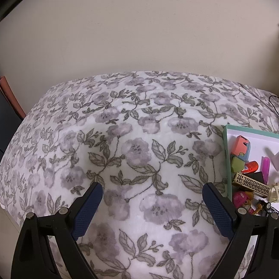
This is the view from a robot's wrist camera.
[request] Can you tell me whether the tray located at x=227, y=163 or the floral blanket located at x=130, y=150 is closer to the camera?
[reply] The tray
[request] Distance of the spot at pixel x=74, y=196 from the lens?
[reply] 24.4 centimeters
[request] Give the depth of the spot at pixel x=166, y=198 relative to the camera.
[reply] 21.7 centimeters
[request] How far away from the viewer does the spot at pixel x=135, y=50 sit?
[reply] 46.5 centimeters
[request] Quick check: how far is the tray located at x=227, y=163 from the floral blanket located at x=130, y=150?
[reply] 20.8 centimeters
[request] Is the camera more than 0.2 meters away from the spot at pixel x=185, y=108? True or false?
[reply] True
